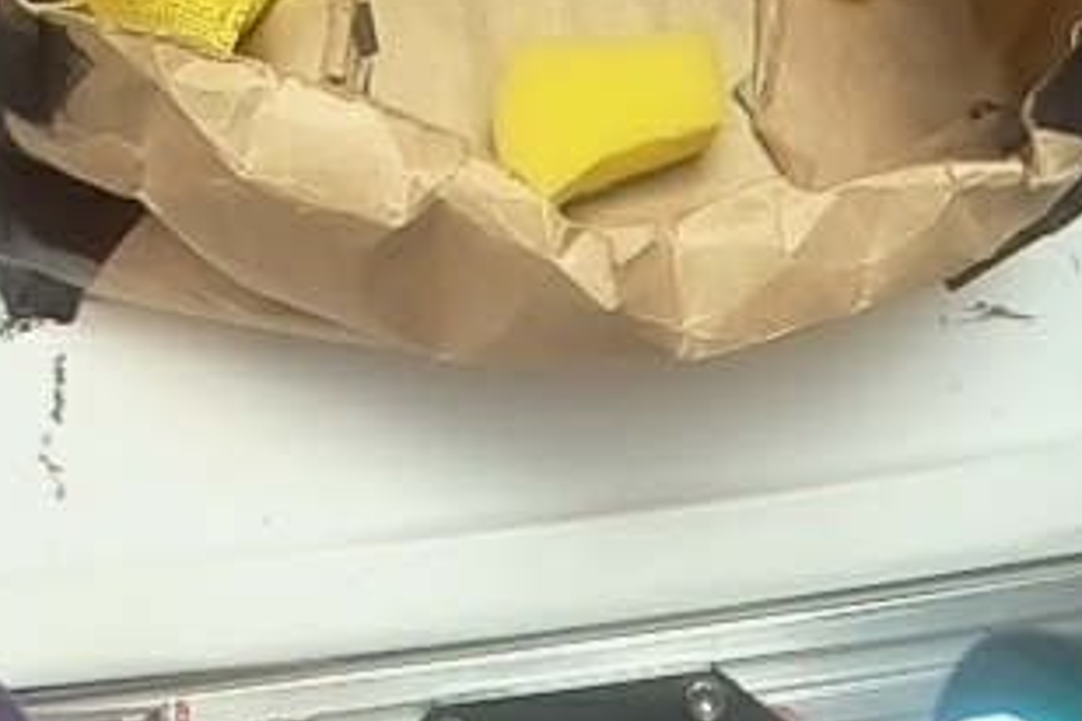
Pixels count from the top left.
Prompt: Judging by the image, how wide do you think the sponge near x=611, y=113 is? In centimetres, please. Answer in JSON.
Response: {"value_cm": 3.5}

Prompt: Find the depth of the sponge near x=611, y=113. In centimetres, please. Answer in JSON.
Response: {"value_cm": 26.6}

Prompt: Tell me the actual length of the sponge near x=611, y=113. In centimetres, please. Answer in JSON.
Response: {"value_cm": 5.4}

